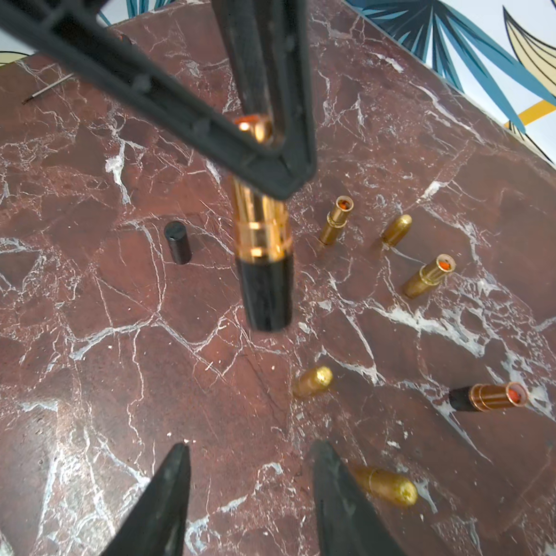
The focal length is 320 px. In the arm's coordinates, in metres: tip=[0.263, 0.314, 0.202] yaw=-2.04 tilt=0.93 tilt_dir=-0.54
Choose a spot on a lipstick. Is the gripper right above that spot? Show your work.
Lipstick: at (263, 229)
Going straight down, the gripper lands at: (229, 451)
Gap right in the image ≈ 0.000 m
Gap up in the image ≈ 0.058 m
Image right, in the arm's axes = (cos(yaw), sin(yaw)) = (cos(-2.04), sin(-2.04)) = (-0.452, -0.892)
Image up, in the arm's axes = (-sin(yaw), cos(yaw)) = (0.892, -0.452)
Move = gap right × image right + gap up × image up = 0.000 × (-0.452, -0.892) + 0.058 × (0.892, -0.452) = (0.052, -0.026) m
Goal = tip + move = (0.263, 0.314) + (0.052, -0.026) = (0.315, 0.288) m
Distance to move = √(0.052² + (-0.026)²) = 0.058 m
Lined up (within 0.02 m)? 0.058 ≥ 0.02, so no
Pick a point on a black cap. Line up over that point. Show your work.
Black cap: at (178, 242)
Going straight down, the gripper lands at: (229, 451)
Gap right in the image ≈ -0.055 m
Gap up in the image ≈ 0.160 m
Image right, in the arm's axes = (cos(yaw), sin(yaw)) = (cos(-2.04), sin(-2.04)) = (-0.452, -0.892)
Image up, in the arm's axes = (-sin(yaw), cos(yaw)) = (0.892, -0.452)
Move = gap right × image right + gap up × image up = -0.055 × (-0.452, -0.892) + 0.160 × (0.892, -0.452) = (0.168, -0.023) m
Goal = tip + move = (0.263, 0.314) + (0.168, -0.023) = (0.431, 0.291) m
Distance to move = √(0.168² + (-0.023)²) = 0.170 m
Lined up before moving (within 0.02 m)? 0.170 ≥ 0.02, so no
